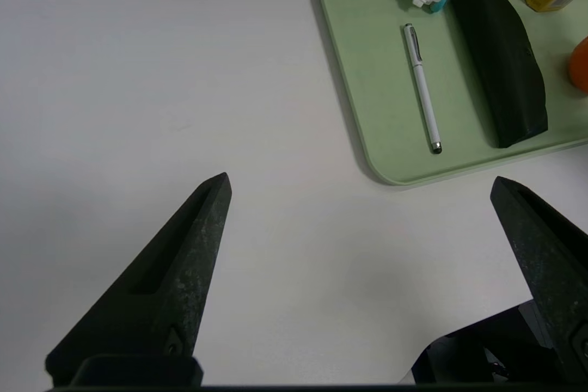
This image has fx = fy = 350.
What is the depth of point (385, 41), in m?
0.356
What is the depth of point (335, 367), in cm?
29.0
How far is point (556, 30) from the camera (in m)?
0.425
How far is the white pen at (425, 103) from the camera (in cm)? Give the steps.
Physical size ≈ 13.9 cm
Edges: (407, 23), (437, 153)
Size in the image = √((437 − 407)² + (153 − 23)²) = 133 px
Distance = focal length × physical size / size in the image = 350 × 13.9 / 133 = 36.6 cm
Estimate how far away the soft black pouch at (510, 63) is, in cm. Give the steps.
Physical size ≈ 5.9 cm
Edges: (478, 74), (533, 56)
Size in the image = √((533 − 478)² + (74 − 56)²) = 58 px
Distance = focal length × physical size / size in the image = 350 × 5.9 / 58 = 35.6 cm
